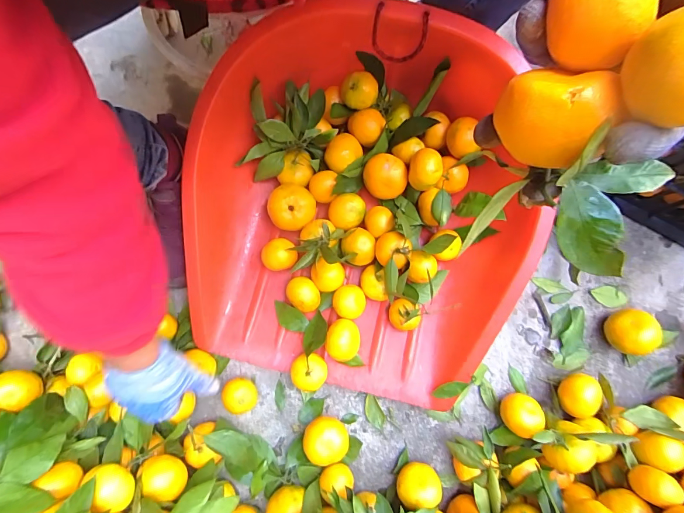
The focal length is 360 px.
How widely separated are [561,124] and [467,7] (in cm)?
35.9

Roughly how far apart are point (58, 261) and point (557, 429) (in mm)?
578

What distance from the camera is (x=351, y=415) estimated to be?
531 mm

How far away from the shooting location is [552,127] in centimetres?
17.2

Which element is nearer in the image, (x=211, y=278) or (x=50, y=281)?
(x=50, y=281)

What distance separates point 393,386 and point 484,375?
140mm

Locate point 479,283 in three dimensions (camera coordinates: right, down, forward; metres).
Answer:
(0.196, 0.039, 0.517)

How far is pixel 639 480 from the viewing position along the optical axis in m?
0.459

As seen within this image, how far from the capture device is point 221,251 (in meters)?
0.525

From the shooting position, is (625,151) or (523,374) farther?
(523,374)

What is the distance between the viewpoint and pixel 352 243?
0.517 metres

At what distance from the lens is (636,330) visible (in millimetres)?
509

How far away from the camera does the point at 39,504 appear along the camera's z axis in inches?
14.97

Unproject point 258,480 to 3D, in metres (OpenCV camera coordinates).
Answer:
(-0.117, 0.315, 0.508)

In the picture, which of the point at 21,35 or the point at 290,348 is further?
the point at 290,348

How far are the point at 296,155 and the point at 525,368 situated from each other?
0.472 meters

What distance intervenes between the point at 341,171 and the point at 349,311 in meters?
0.207

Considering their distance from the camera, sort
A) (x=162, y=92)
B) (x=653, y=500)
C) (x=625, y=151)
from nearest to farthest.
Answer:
1. (x=625, y=151)
2. (x=653, y=500)
3. (x=162, y=92)

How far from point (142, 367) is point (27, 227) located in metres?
0.185

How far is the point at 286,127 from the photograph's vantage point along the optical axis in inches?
20.48

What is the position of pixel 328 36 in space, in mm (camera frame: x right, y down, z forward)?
(-18, -294, 483)

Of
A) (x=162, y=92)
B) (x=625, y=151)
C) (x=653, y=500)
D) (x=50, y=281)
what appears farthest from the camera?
(x=162, y=92)

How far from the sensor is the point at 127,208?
0.278m
